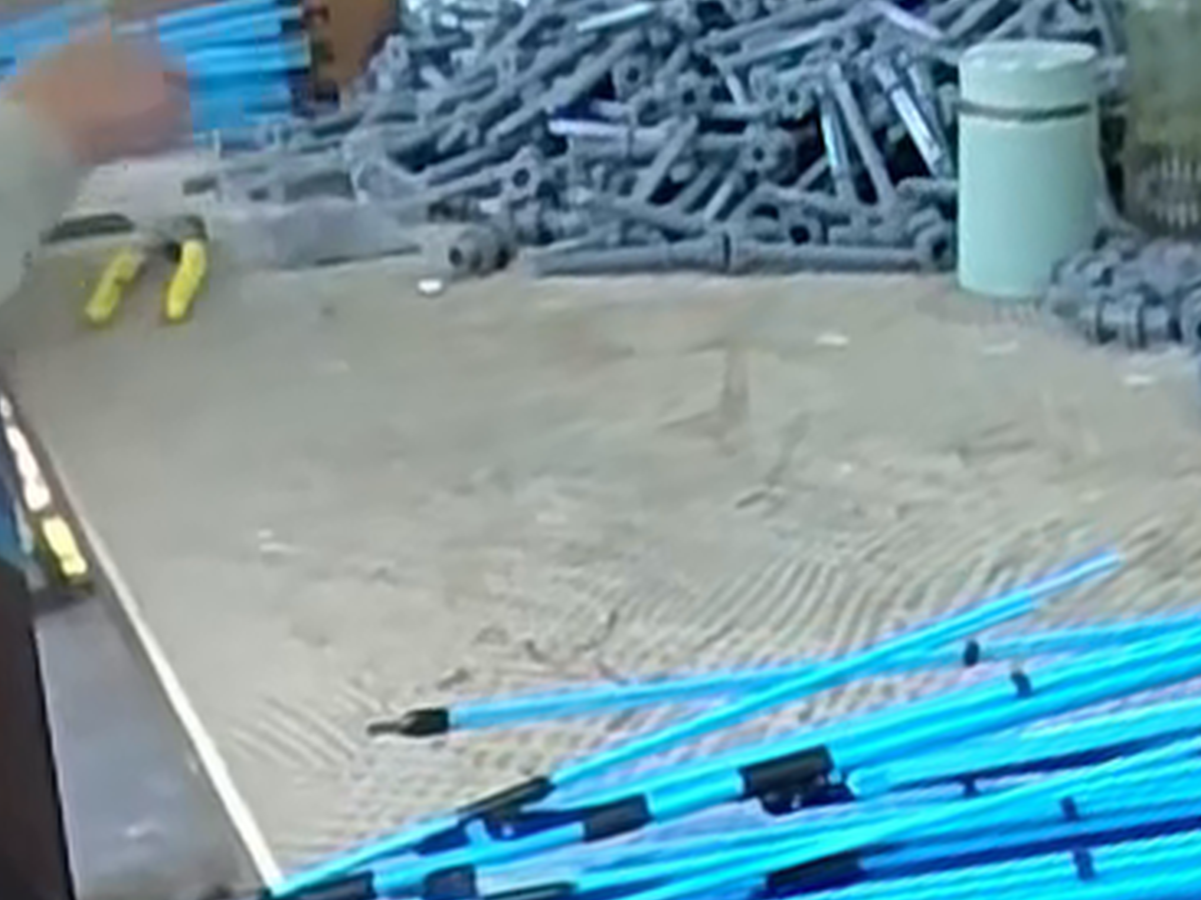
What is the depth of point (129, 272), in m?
1.02
